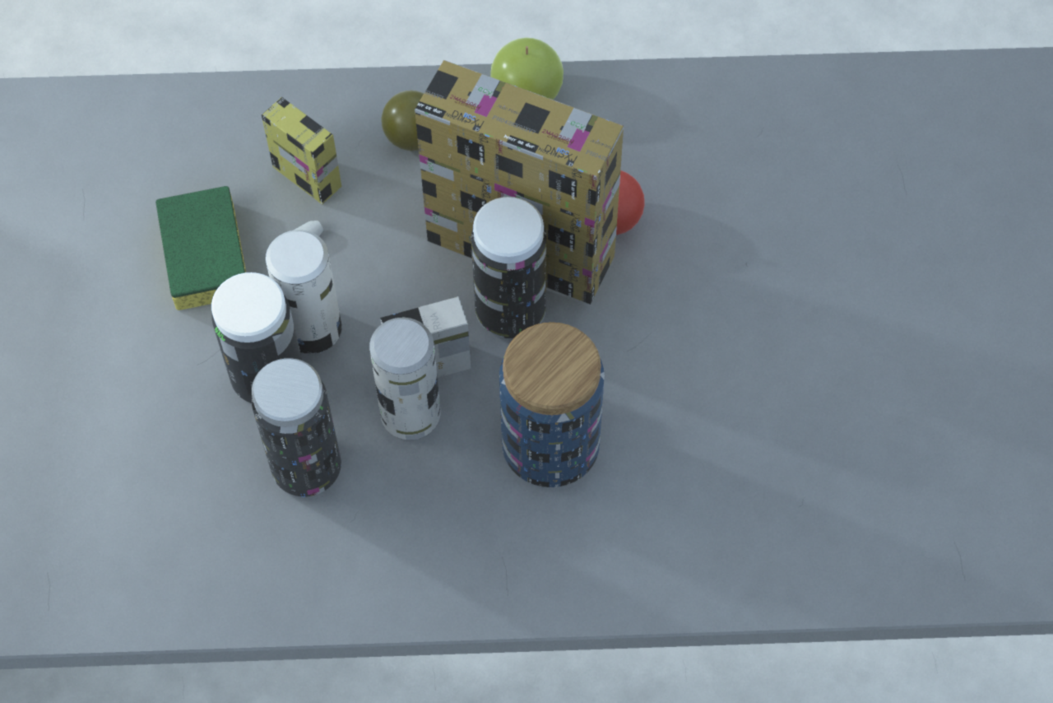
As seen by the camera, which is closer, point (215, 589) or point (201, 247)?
point (215, 589)

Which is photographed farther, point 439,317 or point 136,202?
point 136,202

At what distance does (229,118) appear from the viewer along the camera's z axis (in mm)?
1826

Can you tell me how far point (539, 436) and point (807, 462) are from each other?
258mm

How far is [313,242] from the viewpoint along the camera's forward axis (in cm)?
160.3

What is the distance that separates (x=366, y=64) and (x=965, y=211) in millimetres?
1236

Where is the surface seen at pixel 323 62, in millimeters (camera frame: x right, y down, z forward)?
(-299, -425, 2786)

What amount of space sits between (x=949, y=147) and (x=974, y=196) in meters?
0.06

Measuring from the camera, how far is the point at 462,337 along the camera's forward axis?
1.64 meters

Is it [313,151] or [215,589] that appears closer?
[215,589]

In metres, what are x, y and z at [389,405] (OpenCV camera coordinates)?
(-0.116, 0.046, 1.608)

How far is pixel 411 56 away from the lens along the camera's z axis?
279.1 cm

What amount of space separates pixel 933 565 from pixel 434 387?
0.45 metres

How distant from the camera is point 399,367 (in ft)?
5.08

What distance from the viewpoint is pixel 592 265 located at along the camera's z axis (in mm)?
1666

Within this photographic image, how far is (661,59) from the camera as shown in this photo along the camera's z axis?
1.86m

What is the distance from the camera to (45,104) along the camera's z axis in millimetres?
1835
